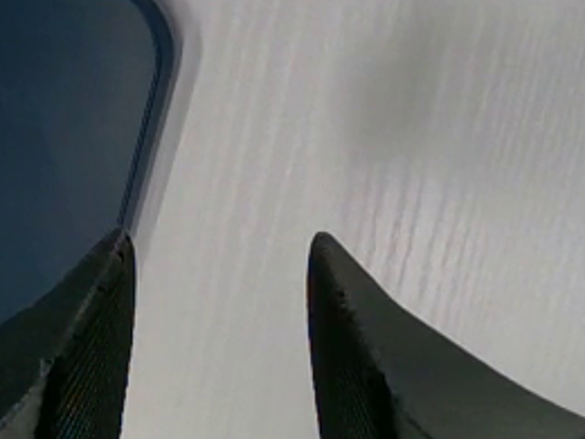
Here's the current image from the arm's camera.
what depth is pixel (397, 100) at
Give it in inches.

9.3 in

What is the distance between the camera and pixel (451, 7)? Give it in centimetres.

22.6 cm

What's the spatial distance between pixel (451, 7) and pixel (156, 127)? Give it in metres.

0.090 m

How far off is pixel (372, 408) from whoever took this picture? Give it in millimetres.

82 mm

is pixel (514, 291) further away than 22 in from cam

no

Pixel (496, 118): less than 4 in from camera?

no

